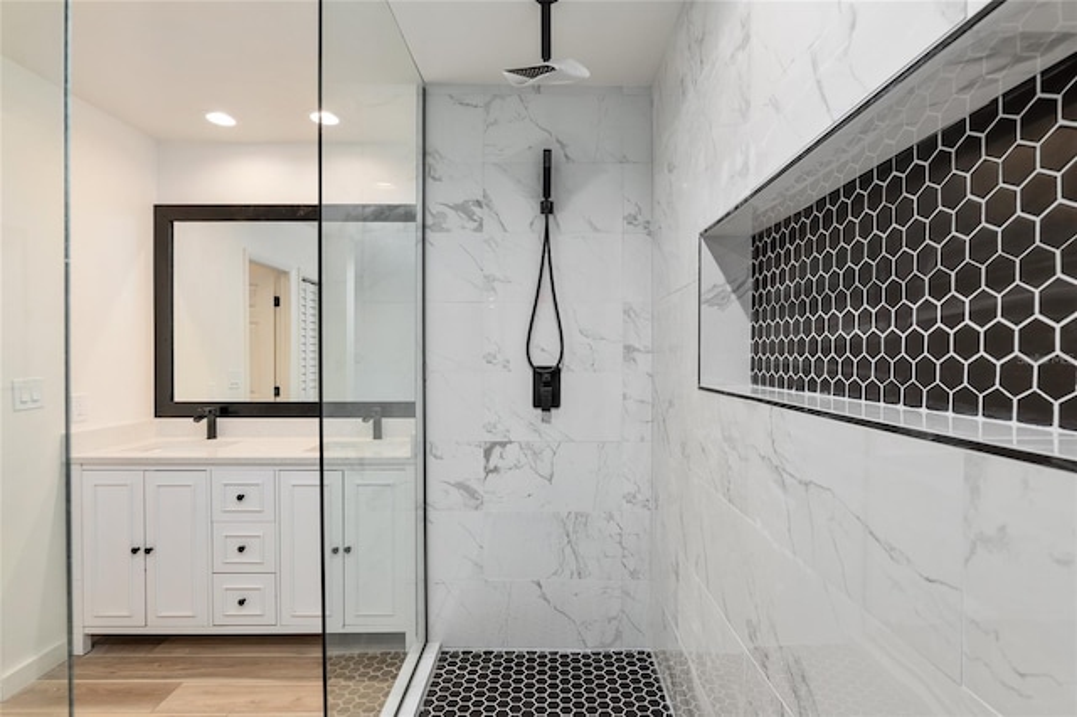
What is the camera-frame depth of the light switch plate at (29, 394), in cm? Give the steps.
Edges: (27, 378), (27, 410)
True span parallel to the image plane ~ 5.3 cm
Apparent span = 410 - 378 = 32 px
Focal length ~ 620 px
Depth = focal length * true span / apparent span = 620 * 5.3 / 32 = 102.7 cm
